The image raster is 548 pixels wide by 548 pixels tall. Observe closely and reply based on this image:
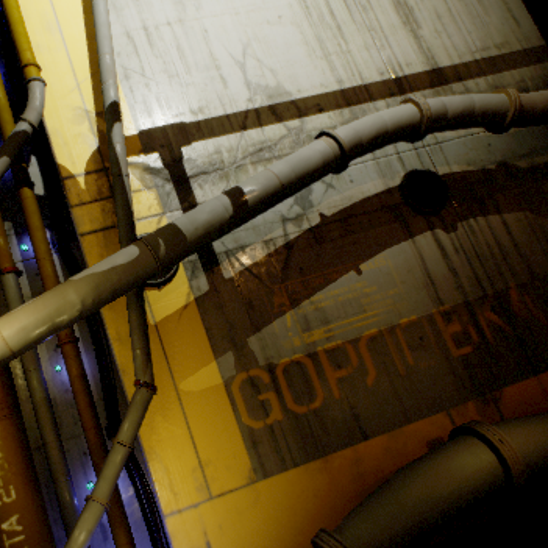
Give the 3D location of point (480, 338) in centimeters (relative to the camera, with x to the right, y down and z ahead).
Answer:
(307, 101, 834)

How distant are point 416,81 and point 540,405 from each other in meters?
5.72

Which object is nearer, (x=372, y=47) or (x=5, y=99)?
(x=5, y=99)

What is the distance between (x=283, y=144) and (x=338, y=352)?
345 centimetres

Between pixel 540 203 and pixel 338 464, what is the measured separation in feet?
18.9

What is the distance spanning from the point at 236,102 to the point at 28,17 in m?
3.65

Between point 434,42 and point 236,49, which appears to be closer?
point 236,49

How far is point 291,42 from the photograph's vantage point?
29.9 ft

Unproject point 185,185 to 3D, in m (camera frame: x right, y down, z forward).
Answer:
(-1.41, -1.36, 7.67)

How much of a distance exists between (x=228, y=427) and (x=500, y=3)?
959cm

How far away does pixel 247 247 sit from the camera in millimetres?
7658

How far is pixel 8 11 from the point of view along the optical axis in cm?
727

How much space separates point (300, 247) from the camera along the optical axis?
792 centimetres

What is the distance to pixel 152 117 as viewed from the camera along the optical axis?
786 centimetres

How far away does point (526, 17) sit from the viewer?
10855 mm

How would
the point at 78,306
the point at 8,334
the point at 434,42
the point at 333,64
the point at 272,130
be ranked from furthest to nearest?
the point at 434,42 > the point at 333,64 > the point at 272,130 > the point at 78,306 > the point at 8,334

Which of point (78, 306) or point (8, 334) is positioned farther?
point (78, 306)

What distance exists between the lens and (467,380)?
805cm

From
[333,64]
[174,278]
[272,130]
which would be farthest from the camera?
[333,64]

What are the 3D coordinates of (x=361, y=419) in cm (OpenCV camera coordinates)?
(119, 208, 736)

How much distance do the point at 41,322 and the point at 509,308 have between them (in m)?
7.11

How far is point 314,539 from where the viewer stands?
580cm

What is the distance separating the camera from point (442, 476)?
20.2 feet
